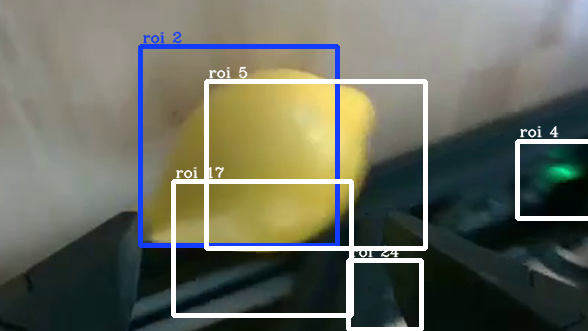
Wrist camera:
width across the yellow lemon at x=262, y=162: 5 cm
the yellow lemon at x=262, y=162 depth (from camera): 11 cm
